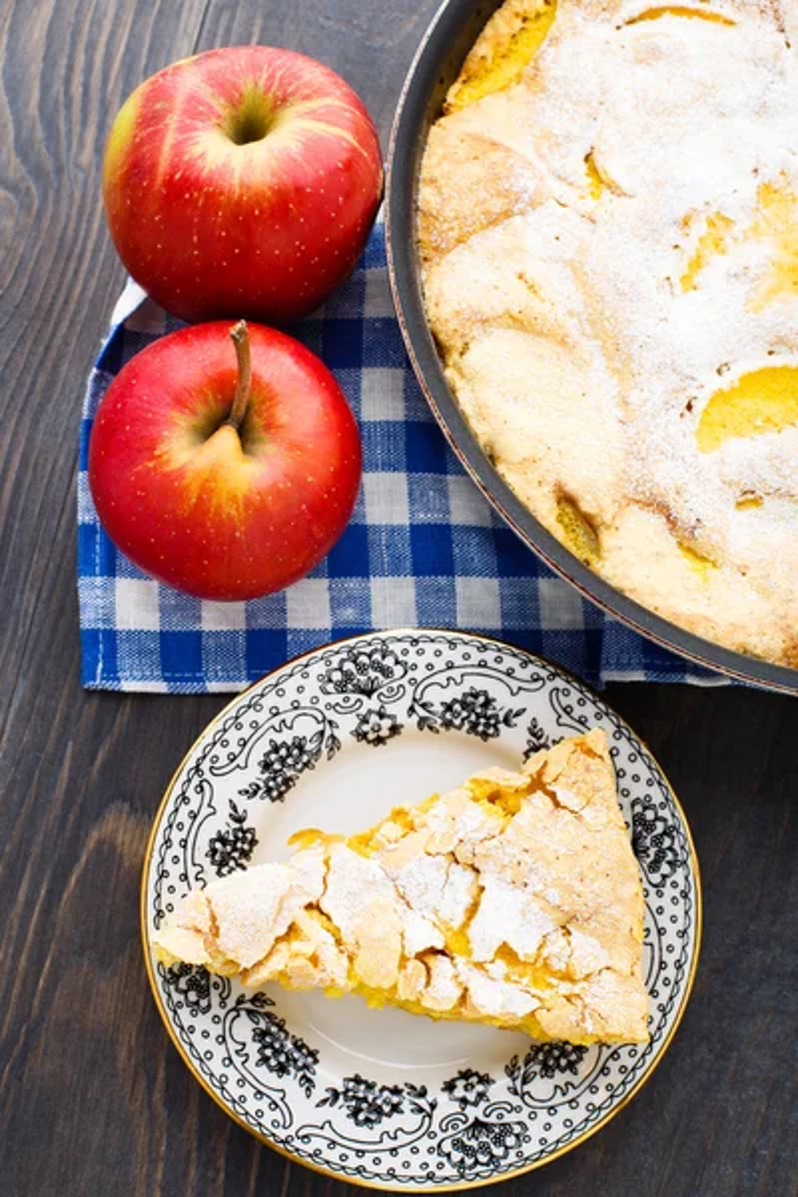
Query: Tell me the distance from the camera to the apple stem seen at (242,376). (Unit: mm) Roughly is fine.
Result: about 463 mm
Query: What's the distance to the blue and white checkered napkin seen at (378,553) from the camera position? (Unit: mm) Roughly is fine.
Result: about 528 mm
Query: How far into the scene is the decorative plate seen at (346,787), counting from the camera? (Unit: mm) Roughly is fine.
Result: about 519 mm
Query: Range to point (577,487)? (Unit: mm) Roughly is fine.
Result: about 478 mm
